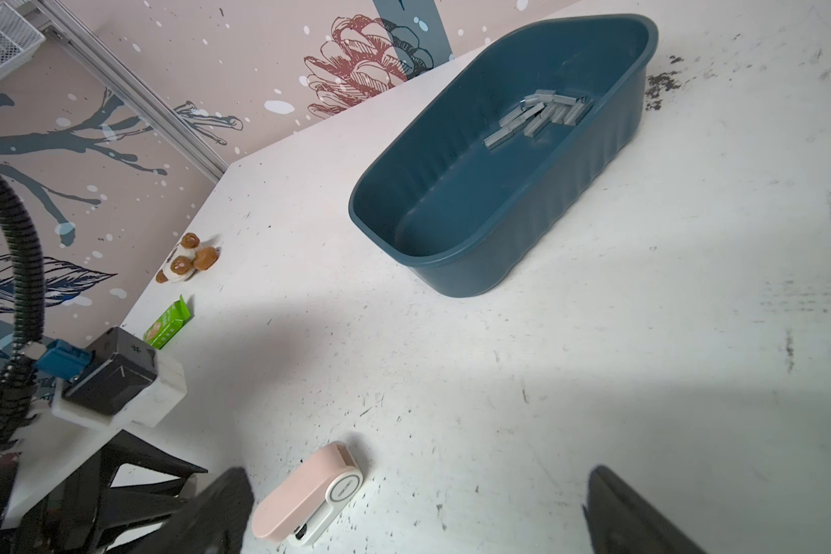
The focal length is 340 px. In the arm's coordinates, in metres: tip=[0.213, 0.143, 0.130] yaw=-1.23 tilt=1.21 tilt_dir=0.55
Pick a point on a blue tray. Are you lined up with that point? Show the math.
Blue tray: at (533, 233)
Spot straight below the gripper: (527, 529)
Offset right in the picture ≈ 0.046 m
Offset up in the picture ≈ 0.164 m
Picture right, in the arm's axes = (cos(yaw), sin(yaw)) = (cos(-1.23), sin(-1.23)) = (0.334, -0.942)
Picture up, in the arm's axes = (-sin(yaw), cos(yaw)) = (0.942, 0.334)
Move = offset right * picture right + offset up * picture up = 0.046 * (0.334, -0.942) + 0.164 * (0.942, 0.334) = (0.170, 0.011) m
Target = tip + move = (0.213, 0.143) + (0.170, 0.011) = (0.383, 0.154) m
Length of the move = sqrt(0.170^2 + 0.011^2) = 0.170 m
Lined up (within 0.02 m)? 0.170 >= 0.02, so no
